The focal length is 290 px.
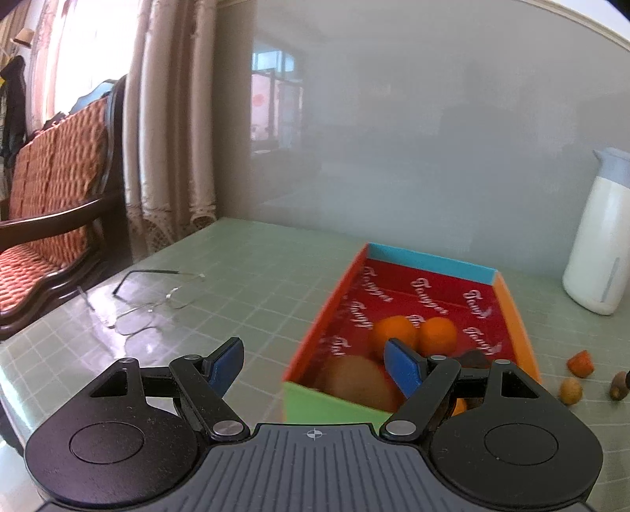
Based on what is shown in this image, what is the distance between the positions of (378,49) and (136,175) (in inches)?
21.47

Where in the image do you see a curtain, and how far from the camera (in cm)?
[169, 130], 52.2 cm

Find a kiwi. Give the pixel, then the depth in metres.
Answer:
(356, 380), 0.174 metres

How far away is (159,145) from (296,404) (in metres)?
0.578

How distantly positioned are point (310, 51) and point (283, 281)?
17.68 inches

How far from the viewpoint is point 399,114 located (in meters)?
0.455

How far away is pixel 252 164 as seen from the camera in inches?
23.45

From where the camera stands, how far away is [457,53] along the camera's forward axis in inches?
14.38

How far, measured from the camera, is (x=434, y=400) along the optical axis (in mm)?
71

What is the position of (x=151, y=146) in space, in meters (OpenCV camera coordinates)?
(-0.336, -0.258, 0.494)

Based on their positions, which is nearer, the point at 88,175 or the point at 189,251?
the point at 189,251

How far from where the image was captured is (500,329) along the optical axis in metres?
0.255

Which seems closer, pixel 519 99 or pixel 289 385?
pixel 289 385

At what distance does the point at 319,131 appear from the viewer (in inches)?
20.45

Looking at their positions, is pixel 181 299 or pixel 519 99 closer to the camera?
pixel 181 299

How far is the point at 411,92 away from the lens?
0.429 metres

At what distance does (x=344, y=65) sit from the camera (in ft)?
1.475

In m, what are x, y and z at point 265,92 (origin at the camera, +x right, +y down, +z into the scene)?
(-0.103, -0.372, 0.521)

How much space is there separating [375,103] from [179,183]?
0.441m
